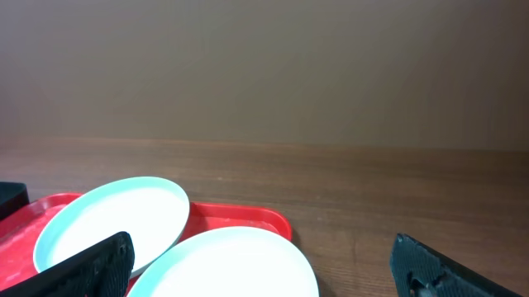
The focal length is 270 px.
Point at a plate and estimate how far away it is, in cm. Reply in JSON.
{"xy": [138, 205], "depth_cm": 40.6}
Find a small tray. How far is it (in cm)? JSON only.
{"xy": [212, 215], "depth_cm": 39.1}
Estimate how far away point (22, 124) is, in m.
0.731
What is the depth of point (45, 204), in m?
0.416
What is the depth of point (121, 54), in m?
0.597
